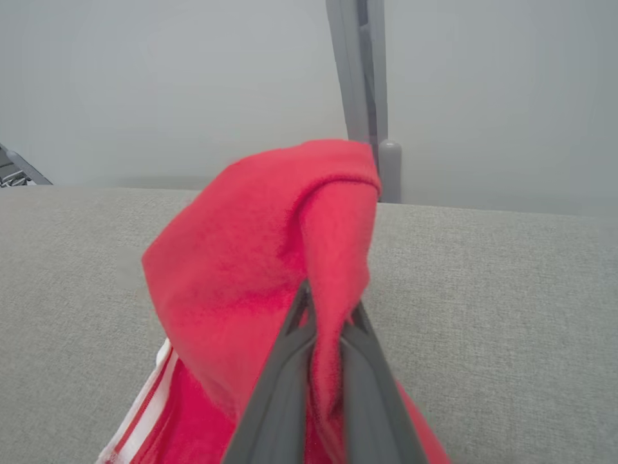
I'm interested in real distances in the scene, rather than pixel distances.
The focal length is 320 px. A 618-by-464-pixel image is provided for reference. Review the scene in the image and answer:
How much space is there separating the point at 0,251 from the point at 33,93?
1.641 feet

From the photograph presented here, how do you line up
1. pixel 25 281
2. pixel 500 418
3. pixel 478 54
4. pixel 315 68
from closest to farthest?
pixel 500 418 → pixel 25 281 → pixel 478 54 → pixel 315 68

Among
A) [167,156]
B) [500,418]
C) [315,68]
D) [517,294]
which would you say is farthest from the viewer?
[167,156]

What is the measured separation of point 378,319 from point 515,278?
114mm

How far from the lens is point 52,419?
23.1 cm

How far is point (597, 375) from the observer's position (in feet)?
0.608

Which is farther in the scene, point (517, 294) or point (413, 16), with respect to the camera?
point (413, 16)

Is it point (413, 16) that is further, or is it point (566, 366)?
point (413, 16)

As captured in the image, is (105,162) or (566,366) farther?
(105,162)

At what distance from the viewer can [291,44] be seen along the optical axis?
0.454 meters

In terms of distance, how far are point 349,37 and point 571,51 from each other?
27.6 cm

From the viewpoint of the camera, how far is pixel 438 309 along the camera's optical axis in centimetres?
23.2

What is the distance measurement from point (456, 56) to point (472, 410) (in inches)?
16.61

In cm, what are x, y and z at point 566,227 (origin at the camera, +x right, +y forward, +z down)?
(22.6, 26.6, -0.4)

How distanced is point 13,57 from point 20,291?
0.580 metres

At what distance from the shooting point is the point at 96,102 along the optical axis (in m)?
0.661

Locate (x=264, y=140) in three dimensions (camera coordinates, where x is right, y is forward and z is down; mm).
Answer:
(-86, 618, -177)

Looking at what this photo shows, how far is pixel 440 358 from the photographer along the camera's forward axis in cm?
20.9

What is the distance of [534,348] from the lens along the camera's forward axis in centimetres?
20.3

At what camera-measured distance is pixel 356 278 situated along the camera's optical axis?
0.083 metres

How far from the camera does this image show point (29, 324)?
29.5cm

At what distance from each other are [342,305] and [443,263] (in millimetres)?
208

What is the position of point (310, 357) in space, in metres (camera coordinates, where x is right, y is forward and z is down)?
(0.000, 0.071, 0.028)
